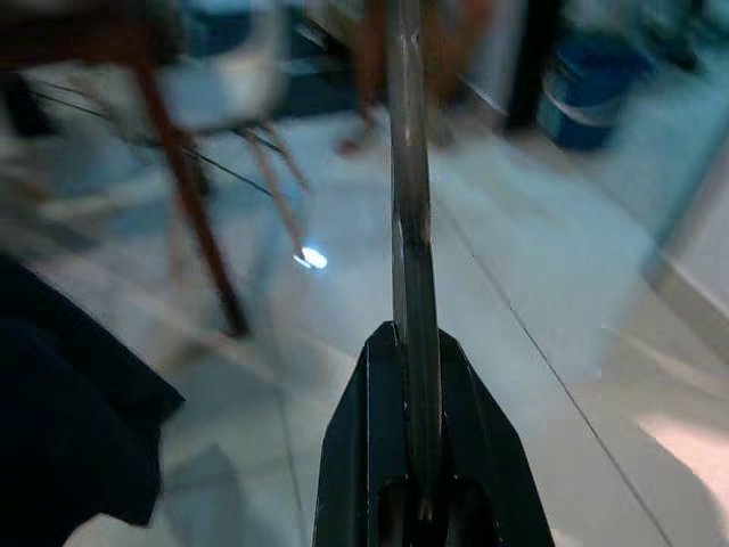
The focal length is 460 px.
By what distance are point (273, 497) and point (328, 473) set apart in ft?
2.77

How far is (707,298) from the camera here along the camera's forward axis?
0.97 m

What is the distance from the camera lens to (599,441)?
2.790ft

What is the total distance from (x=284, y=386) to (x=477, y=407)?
35.97 inches

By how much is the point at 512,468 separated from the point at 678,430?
1007 millimetres

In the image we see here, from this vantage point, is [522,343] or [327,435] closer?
[327,435]

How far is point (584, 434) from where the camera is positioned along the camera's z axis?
0.86 metres

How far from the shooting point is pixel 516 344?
3.266 ft

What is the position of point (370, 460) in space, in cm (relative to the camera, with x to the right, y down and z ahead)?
(0.1, 2.8, 6.7)

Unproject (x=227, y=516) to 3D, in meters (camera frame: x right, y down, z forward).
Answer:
(-0.235, 0.427, 0.799)

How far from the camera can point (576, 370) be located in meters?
0.95

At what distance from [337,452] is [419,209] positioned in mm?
40

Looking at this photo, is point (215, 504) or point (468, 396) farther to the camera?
point (215, 504)

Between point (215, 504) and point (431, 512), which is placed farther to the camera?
point (215, 504)

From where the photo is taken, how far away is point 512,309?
3.481 ft

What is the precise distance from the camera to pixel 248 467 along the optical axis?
0.84 metres

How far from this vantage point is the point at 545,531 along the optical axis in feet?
0.21

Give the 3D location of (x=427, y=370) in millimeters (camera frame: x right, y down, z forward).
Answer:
(10, 15, 70)

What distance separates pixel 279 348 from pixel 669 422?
0.78m

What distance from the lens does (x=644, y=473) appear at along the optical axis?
32.01 inches

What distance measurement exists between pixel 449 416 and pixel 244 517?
85.7 cm
